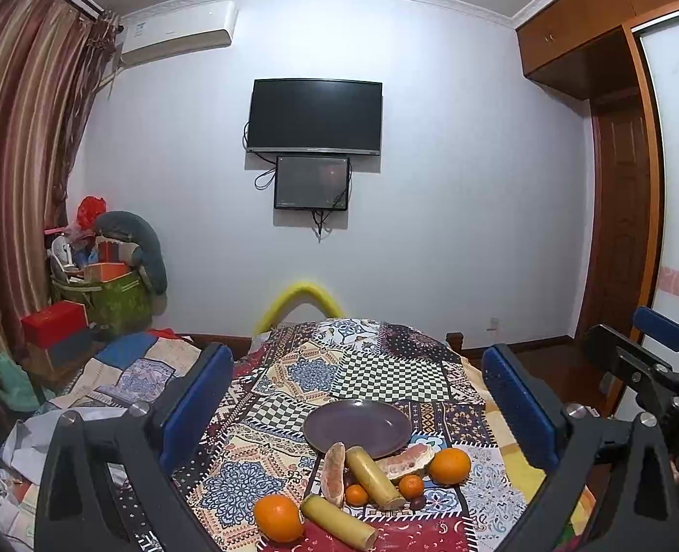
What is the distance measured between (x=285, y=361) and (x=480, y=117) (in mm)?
1784

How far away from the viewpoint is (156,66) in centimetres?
134.9

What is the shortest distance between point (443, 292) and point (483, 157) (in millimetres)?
890

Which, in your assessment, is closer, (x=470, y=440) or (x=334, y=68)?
(x=470, y=440)

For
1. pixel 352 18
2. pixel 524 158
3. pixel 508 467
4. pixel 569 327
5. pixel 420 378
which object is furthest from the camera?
pixel 569 327

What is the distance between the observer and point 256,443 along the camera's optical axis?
17.14 inches

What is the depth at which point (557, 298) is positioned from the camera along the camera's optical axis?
1871 mm

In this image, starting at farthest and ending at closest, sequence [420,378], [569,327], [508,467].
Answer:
[569,327] → [420,378] → [508,467]

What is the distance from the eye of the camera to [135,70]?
133.4 cm

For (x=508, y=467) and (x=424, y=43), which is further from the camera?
(x=424, y=43)

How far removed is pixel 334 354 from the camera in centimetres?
79.0

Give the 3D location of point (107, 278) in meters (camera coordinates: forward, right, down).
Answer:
(1.229, -1.225, 0.032)

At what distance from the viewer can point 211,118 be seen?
4.827ft

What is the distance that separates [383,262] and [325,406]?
1.23 metres

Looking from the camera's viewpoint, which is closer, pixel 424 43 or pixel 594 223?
pixel 424 43

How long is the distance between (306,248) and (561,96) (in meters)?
2.24

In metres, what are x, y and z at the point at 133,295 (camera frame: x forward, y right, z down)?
(1.439, -1.191, 0.125)

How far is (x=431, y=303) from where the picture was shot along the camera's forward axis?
179.8 cm

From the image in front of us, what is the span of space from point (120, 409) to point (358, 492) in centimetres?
67.1

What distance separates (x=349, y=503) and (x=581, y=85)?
2554 millimetres

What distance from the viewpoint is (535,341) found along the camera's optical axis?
1.94 metres

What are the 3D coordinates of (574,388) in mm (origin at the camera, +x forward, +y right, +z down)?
(1372, 1473, 749)

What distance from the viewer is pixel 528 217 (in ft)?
5.61
